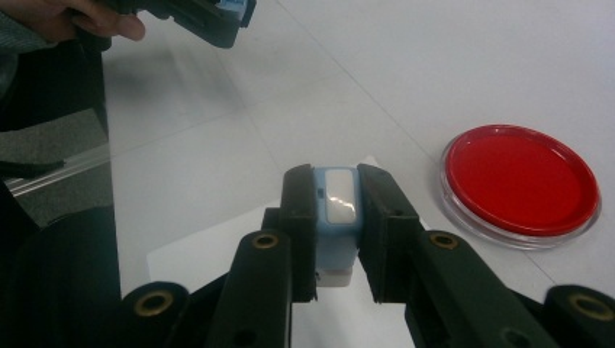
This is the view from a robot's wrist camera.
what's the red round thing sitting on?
the white table
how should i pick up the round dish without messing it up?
grip it gently by the outer rim and keep it level.
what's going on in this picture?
a dark gripper is holding a small light-blue and white object over a white table, with a red round dish on the right and someone's hand near another dark device at the top left.
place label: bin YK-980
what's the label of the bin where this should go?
YK-980
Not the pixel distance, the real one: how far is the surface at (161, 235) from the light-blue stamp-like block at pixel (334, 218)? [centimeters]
14.0 cm
